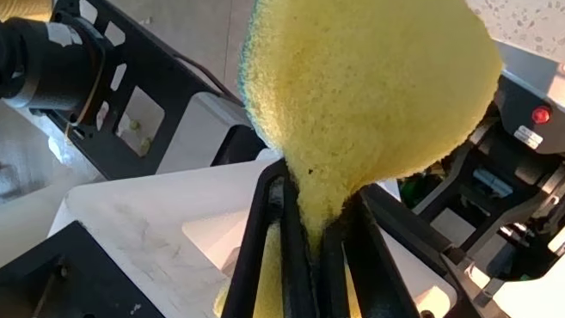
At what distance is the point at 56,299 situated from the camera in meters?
0.25

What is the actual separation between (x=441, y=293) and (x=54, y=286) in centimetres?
27.5

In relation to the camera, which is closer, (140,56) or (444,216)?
(140,56)

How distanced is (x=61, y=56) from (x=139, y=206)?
0.983 feet

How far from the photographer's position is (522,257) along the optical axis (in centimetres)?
107.5

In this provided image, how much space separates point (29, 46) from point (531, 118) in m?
0.76

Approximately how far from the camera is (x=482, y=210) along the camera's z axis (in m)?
0.99

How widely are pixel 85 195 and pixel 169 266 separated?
0.06 metres

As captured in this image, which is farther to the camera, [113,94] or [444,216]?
[444,216]

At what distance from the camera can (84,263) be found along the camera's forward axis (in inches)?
9.52

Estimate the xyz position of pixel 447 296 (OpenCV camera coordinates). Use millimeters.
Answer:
(120, 101, 409)

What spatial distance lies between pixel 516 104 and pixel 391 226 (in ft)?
1.95

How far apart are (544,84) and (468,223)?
0.849ft

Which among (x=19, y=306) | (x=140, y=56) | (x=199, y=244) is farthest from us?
(x=140, y=56)

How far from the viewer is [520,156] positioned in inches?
39.18

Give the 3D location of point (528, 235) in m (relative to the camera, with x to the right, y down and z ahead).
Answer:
(0.475, 0.148, 1.097)

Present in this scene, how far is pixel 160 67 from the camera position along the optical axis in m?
0.54

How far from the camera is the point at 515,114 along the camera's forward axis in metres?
0.95

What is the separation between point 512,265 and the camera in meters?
1.08

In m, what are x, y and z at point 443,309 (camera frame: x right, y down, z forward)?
(0.118, 0.111, 0.409)

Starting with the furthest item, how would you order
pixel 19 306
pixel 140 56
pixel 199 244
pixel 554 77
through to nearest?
pixel 554 77 > pixel 140 56 > pixel 199 244 > pixel 19 306

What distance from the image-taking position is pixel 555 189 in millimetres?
1015

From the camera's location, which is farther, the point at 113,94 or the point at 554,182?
the point at 554,182
